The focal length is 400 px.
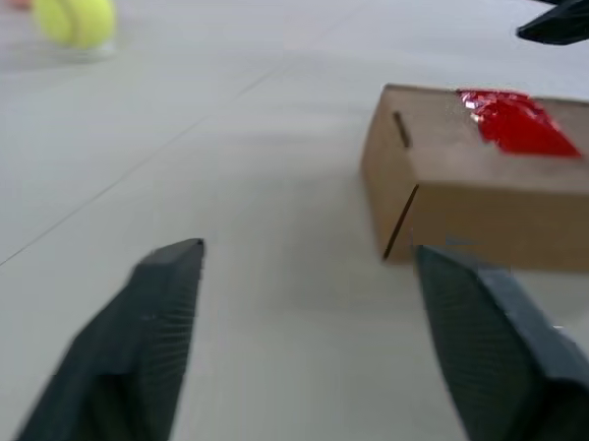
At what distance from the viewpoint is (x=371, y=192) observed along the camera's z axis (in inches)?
9.88

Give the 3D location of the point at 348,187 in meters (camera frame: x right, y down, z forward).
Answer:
(0.035, -0.022, 0.265)

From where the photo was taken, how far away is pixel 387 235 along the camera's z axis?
218 mm

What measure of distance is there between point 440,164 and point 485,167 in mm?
21

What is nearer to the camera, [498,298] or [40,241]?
[498,298]

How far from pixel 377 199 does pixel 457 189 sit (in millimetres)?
57

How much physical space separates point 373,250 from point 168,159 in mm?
149

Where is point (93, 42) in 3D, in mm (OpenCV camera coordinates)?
(-183, -163, 360)

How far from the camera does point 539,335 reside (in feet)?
0.20

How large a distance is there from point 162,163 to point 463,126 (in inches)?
7.33

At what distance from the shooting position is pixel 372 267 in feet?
0.72

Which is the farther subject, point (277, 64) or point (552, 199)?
point (277, 64)

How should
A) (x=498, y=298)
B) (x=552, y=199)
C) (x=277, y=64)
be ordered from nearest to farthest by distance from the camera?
1. (x=498, y=298)
2. (x=552, y=199)
3. (x=277, y=64)

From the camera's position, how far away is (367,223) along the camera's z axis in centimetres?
24.5

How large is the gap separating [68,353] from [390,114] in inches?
8.33

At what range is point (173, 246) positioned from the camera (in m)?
0.09

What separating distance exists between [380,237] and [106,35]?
306 mm

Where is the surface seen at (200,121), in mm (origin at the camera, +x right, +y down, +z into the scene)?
(-71, -76, 305)

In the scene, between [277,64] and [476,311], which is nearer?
[476,311]

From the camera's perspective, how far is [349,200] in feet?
0.84

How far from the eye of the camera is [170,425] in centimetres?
7.2

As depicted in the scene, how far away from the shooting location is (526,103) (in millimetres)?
238

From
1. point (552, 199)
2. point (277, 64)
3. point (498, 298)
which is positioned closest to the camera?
point (498, 298)
